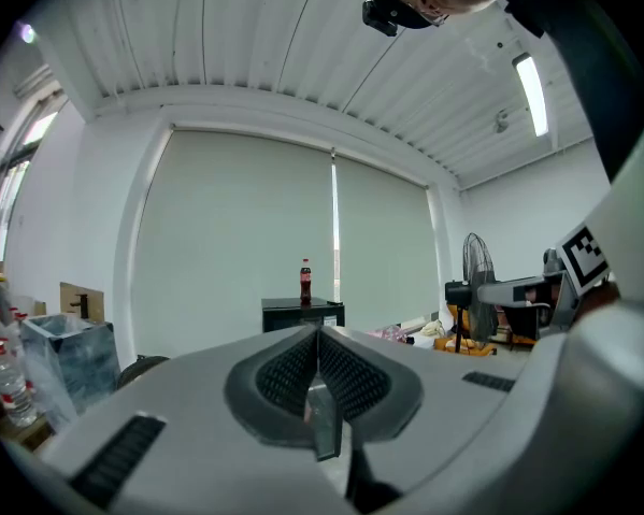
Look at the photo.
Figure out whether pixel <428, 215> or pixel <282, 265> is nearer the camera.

Closer: pixel <282, 265>

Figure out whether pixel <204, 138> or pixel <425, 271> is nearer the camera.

Closer: pixel <204, 138>

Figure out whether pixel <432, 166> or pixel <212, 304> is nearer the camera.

Closer: pixel <212, 304>

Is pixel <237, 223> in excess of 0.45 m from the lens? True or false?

True

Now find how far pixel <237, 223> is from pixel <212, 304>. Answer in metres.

It comes to 0.63 m.

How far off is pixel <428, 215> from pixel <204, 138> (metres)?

It comes to 2.88 m.

